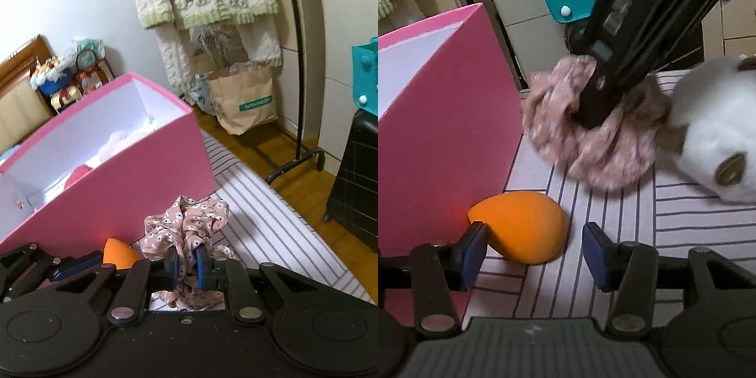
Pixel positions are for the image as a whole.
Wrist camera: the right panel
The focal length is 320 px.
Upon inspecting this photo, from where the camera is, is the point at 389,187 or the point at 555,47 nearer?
the point at 389,187

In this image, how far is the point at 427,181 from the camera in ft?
0.481

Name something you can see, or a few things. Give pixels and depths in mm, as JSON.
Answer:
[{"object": "orange egg-shaped sponge", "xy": [523, 233], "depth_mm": 165}, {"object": "striped bedsheet", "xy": [679, 224], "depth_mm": 179}, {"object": "white plush toy", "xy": [740, 137], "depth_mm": 148}, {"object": "pink box", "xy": [423, 155], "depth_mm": 143}]

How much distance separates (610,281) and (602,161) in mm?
78

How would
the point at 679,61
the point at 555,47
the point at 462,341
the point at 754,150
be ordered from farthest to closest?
the point at 555,47, the point at 679,61, the point at 754,150, the point at 462,341

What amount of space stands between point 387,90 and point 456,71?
15.6cm

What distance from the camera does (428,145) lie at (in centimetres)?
14.8

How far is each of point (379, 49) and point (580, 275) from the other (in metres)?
0.256

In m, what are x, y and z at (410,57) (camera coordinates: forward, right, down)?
(0.245, -0.136, -0.113)

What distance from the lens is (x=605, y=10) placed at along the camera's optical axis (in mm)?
94

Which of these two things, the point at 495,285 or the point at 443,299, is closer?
the point at 443,299

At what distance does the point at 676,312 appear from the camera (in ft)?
0.478

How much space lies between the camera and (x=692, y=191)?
191 mm

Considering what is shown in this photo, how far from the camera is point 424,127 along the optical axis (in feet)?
0.472

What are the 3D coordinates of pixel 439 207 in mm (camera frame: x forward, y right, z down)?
(155, -64, 10)

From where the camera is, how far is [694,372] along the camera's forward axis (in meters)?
0.048

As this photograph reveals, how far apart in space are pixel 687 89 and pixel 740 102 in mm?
33

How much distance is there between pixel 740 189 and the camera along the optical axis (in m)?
0.158
